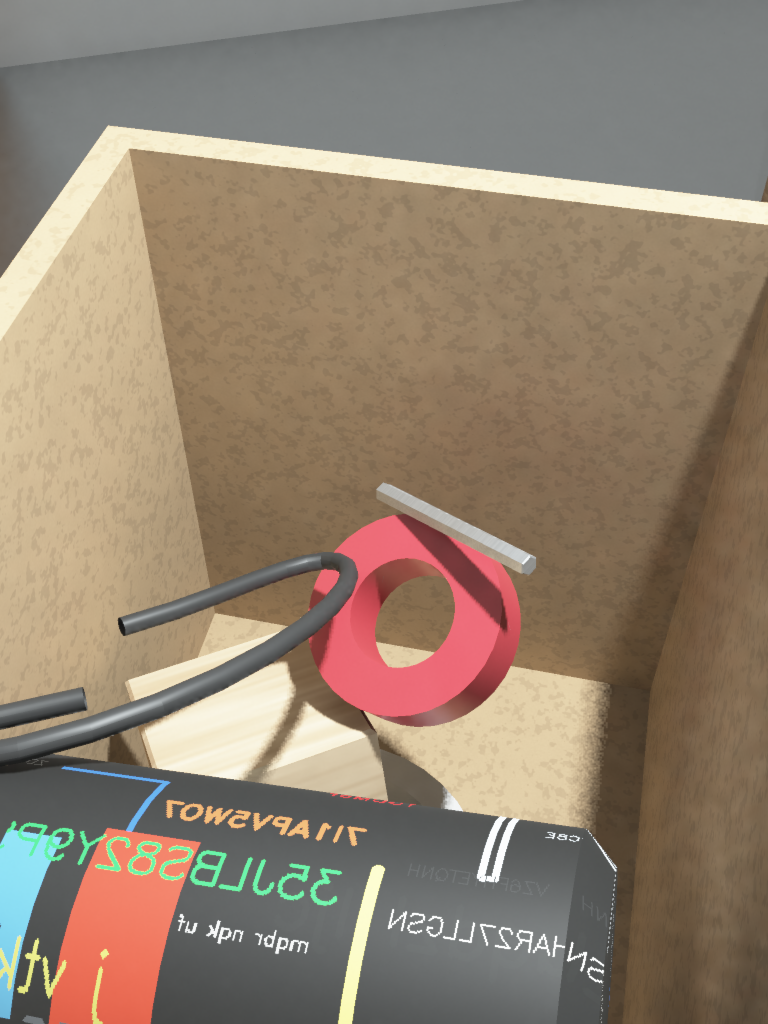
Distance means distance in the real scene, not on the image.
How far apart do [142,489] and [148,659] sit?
2.69 inches

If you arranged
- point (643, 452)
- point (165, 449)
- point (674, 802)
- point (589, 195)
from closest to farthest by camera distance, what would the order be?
point (589, 195) < point (674, 802) < point (643, 452) < point (165, 449)

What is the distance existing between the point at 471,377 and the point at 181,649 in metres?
0.167

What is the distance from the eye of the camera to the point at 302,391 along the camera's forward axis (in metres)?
0.387

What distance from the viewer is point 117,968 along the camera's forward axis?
0.194 m

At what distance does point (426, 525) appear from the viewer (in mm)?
343

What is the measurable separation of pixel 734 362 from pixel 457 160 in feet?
6.754

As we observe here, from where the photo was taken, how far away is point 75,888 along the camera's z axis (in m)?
0.202

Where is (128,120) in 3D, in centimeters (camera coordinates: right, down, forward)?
(-51.8, -79.4, 240.1)

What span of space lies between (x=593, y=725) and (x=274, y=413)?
17.5cm

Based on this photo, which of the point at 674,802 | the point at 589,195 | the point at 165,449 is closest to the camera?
the point at 589,195

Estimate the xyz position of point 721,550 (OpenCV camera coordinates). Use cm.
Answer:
(9.4, 1.1, 33.1)

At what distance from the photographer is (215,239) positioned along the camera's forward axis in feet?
1.145

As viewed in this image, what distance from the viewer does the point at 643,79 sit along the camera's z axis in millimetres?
2500

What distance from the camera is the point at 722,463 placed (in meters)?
0.359

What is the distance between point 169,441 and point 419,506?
109 millimetres

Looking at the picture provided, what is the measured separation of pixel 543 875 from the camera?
19.5cm

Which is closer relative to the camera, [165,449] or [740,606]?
[740,606]

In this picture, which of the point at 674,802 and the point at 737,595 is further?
the point at 674,802

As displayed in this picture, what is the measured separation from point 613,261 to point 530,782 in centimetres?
20.6

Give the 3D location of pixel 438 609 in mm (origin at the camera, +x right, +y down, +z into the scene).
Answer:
(21, 38, 459)

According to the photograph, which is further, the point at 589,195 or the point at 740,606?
the point at 589,195

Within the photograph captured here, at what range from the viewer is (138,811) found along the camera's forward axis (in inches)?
8.41
